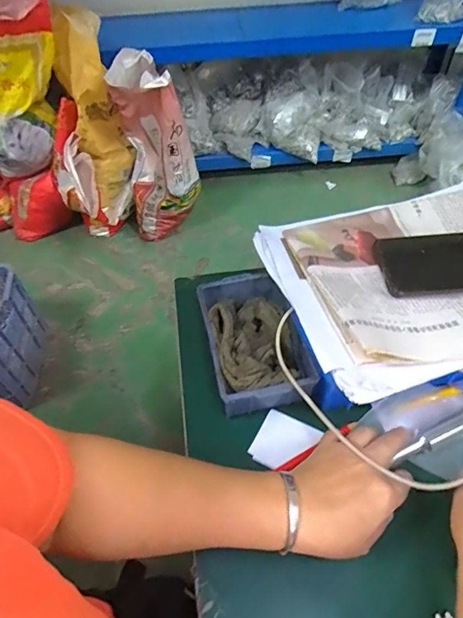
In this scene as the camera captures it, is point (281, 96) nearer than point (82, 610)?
No

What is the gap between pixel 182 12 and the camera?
165.9cm

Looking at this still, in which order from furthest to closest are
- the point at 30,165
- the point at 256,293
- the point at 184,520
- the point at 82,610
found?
1. the point at 30,165
2. the point at 256,293
3. the point at 184,520
4. the point at 82,610

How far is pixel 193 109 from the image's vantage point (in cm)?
174.6

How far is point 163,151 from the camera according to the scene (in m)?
1.441

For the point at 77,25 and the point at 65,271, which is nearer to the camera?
the point at 77,25

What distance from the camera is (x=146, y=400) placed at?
1.312 m

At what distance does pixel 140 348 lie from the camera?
139.0cm

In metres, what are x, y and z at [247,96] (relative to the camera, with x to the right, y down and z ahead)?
(0.069, -0.899, 1.748)

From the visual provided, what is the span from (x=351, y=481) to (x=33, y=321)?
130.0cm

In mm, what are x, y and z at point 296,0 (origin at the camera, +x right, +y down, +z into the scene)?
(269, -1282, 1716)

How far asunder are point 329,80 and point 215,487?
6.047 ft

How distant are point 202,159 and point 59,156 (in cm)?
58.3

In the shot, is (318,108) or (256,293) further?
(318,108)

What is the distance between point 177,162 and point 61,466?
1.356 meters

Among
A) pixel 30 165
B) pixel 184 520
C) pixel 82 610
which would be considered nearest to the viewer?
pixel 82 610

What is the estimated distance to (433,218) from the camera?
454 millimetres

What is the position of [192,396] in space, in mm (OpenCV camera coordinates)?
(-42, 94, 445)

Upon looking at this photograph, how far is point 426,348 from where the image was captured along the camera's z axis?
0.346 meters

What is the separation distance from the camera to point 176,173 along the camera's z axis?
1.501 metres

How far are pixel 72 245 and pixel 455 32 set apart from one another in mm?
1697

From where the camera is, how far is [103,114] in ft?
4.774

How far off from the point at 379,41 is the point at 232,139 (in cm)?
67.8
